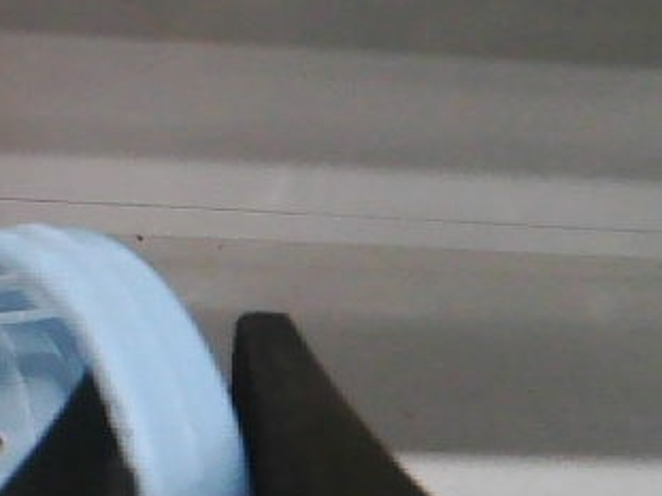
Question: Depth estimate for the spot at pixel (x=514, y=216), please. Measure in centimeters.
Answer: approx. 67.0 cm

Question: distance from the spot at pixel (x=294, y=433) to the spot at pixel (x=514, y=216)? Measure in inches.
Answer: approx. 23.3 in

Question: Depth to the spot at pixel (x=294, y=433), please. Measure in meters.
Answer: approx. 0.092 m

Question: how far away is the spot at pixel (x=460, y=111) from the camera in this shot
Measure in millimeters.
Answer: approx. 633 mm

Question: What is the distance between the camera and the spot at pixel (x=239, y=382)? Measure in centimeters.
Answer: approx. 10.4 cm

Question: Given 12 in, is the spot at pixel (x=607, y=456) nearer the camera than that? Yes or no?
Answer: no

